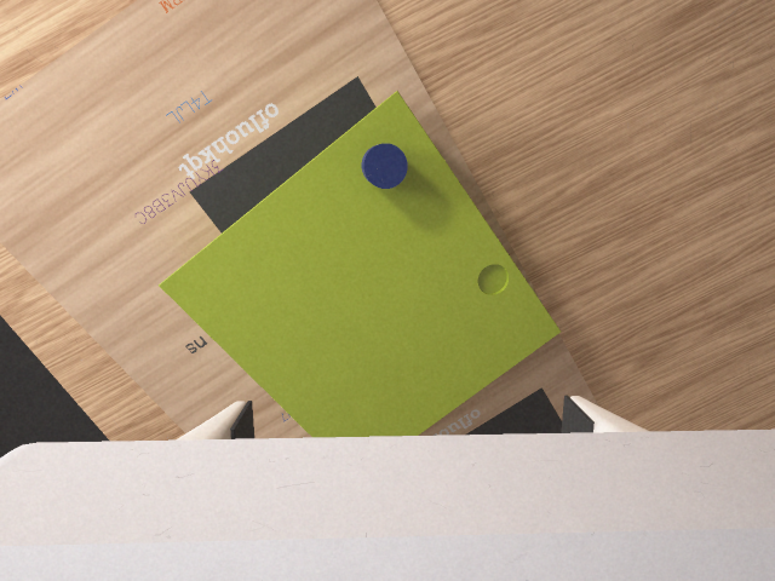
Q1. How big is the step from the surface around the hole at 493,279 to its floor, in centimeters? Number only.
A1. 0.3

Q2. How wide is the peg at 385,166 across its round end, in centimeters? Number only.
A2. 2.4

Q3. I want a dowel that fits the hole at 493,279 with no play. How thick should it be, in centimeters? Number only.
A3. 2.1

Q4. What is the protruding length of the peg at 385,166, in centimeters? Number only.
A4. 2.2

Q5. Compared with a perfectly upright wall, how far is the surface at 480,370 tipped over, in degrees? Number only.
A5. 90

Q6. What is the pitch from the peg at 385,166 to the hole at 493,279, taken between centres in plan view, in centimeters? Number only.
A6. 10.1

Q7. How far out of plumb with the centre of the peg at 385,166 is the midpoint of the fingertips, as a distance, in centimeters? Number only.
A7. 7.4

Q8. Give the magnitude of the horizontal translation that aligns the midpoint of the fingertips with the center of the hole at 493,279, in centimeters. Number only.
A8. 7.8

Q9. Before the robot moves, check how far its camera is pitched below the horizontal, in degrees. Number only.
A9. 72

